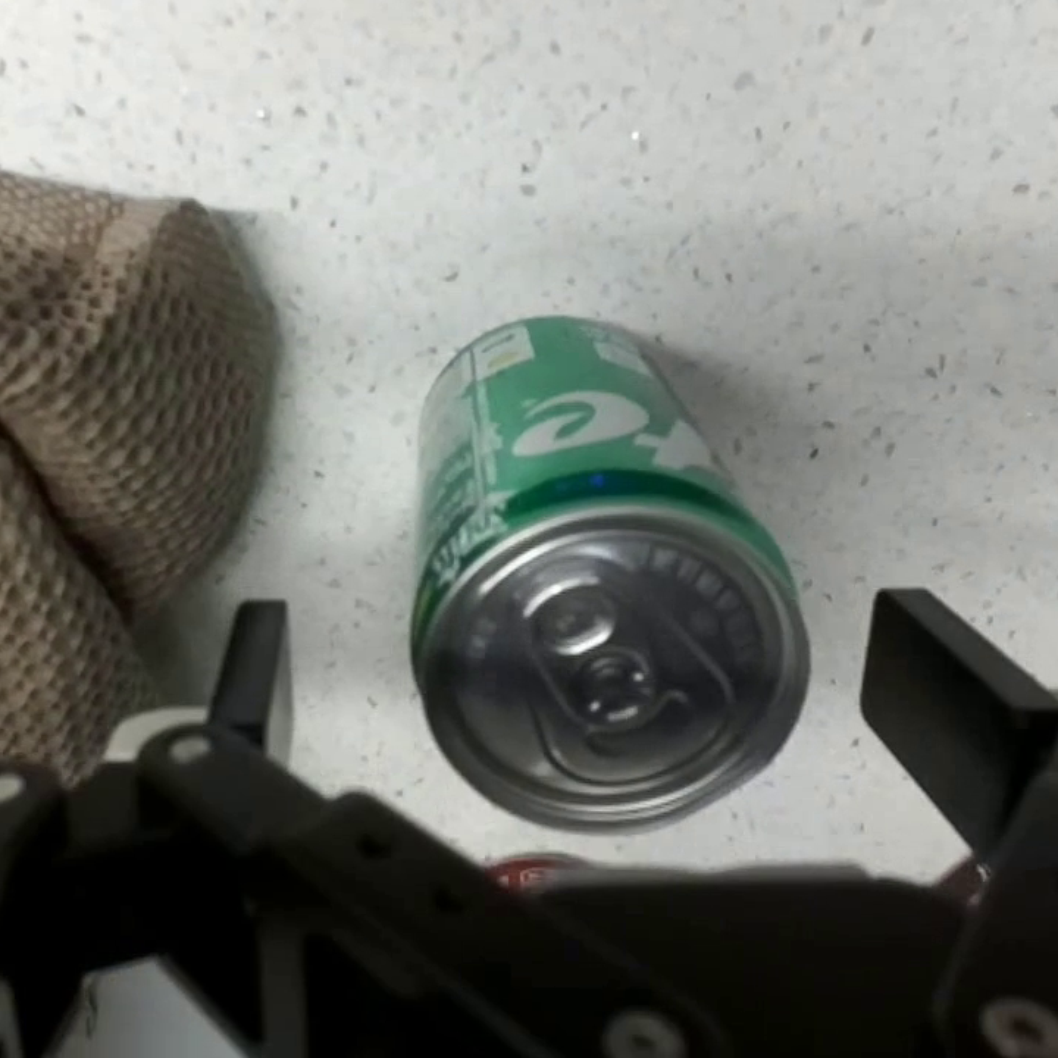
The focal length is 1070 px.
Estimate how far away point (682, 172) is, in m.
0.221
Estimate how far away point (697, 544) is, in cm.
14.0
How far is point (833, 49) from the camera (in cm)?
21.1
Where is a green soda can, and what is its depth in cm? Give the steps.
Location: (612, 651)
Opposite edges: (411, 616), (763, 526)
Apparent size = √((763 − 411)² + (616 − 526)²) = 363 px
Actual size ≈ 4.9 cm
Distance = focal length × actual size / apparent size = 1070 × 4.9 / 363 = 14.4 cm
